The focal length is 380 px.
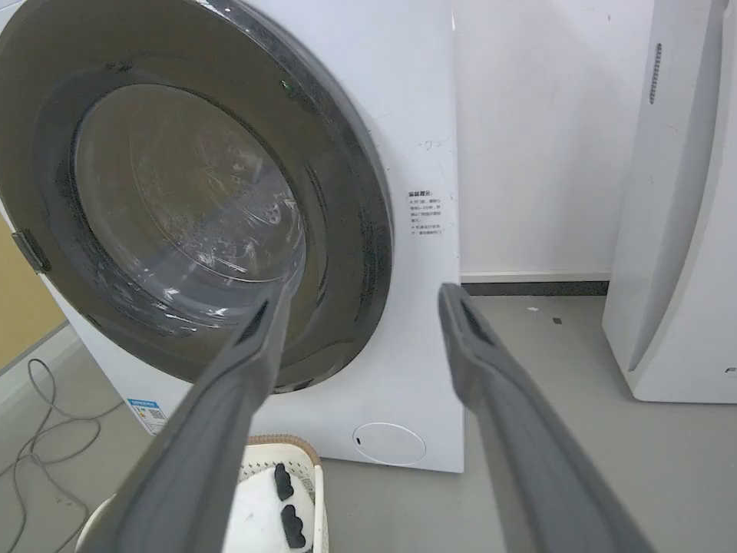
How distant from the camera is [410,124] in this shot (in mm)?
322

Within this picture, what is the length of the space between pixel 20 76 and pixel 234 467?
482 mm

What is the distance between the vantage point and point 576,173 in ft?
2.60

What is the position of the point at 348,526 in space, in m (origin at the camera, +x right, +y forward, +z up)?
(-0.031, 0.573, -0.382)

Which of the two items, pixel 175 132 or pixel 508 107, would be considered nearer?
pixel 175 132

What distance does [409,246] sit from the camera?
15.21 inches

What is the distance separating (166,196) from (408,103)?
1.081 feet

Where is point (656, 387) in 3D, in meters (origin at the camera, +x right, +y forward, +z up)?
(0.490, 0.641, -0.188)

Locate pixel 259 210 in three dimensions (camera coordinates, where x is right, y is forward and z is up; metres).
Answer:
(-0.130, 0.446, 0.080)

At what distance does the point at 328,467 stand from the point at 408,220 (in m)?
0.50

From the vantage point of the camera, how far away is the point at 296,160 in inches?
13.19

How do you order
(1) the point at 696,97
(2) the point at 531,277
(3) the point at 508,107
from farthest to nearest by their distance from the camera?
(2) the point at 531,277, (3) the point at 508,107, (1) the point at 696,97

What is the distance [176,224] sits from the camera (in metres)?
0.49

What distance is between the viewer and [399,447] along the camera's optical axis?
0.58 metres

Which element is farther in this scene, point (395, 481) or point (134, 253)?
point (395, 481)

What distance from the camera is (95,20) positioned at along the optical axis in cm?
29.8

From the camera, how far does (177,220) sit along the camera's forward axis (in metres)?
0.49

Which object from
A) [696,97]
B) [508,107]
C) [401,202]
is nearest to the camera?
[401,202]

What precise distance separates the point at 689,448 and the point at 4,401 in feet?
5.00

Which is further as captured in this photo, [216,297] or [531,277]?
[531,277]

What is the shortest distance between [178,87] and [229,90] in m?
0.06

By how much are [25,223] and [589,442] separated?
0.89 metres

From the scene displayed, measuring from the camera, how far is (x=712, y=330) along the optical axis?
1.794 ft
